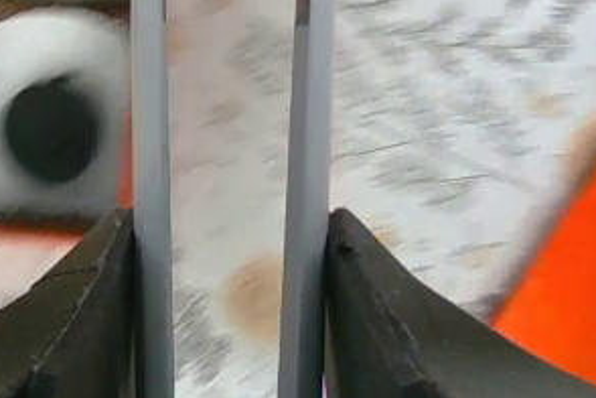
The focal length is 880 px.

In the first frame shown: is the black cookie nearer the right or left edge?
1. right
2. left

2

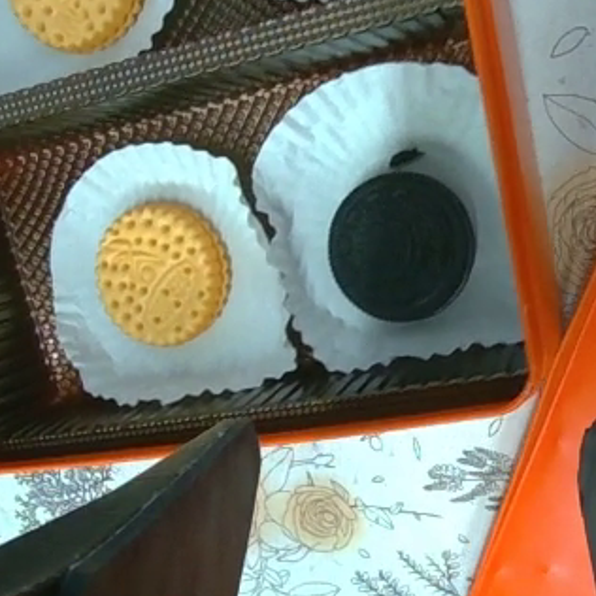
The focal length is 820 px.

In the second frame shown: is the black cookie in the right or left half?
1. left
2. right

2

